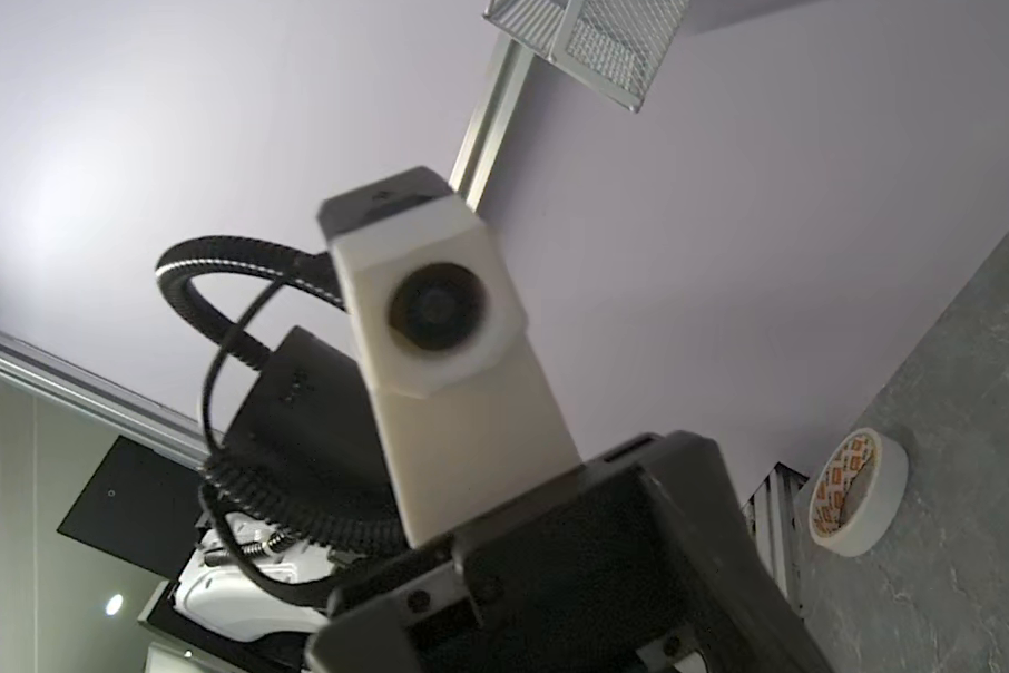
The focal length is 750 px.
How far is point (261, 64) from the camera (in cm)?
61.0
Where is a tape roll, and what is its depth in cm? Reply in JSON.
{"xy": [855, 495], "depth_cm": 57.5}
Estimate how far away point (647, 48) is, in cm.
43.8
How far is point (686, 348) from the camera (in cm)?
71.2
